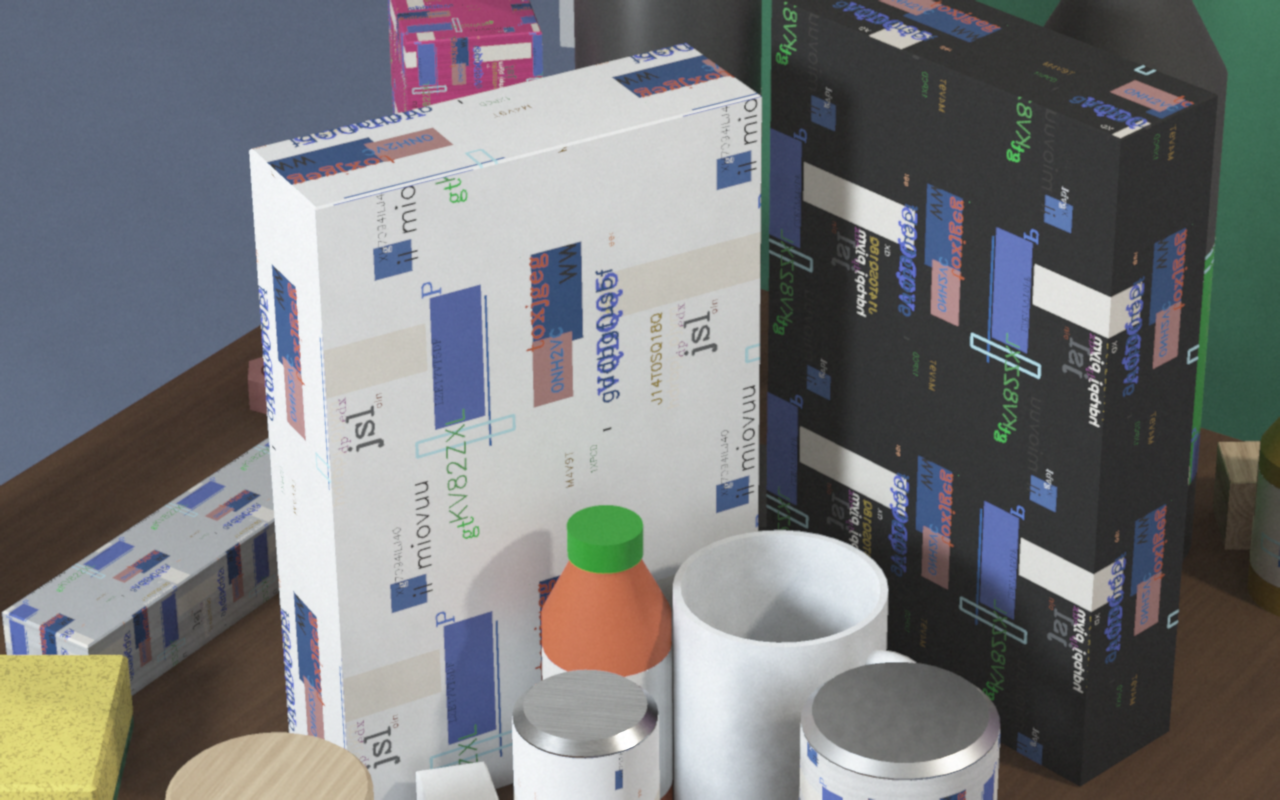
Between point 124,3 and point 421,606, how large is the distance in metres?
2.837

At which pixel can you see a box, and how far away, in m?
(992, 348), 1.454 m

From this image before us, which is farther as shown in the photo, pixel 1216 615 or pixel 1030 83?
pixel 1216 615

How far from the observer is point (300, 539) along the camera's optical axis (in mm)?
1447

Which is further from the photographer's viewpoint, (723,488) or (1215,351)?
(1215,351)

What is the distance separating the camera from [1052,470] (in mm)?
1454

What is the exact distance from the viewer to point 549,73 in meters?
4.015

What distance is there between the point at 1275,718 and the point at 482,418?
0.375 meters

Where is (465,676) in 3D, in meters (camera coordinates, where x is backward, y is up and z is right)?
(-1.476, -0.111, -0.070)

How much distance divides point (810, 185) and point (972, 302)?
92 mm

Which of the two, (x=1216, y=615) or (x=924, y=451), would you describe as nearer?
(x=924, y=451)

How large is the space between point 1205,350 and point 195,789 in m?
0.521

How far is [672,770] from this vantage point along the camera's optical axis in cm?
149.0

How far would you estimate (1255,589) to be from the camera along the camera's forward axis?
5.336ft

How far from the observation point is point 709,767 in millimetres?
1455

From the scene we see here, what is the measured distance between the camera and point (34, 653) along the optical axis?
1.560 meters

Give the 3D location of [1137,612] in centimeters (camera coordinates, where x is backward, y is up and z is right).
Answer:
(-149.1, -8.6, 20.2)

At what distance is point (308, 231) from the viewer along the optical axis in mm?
1353
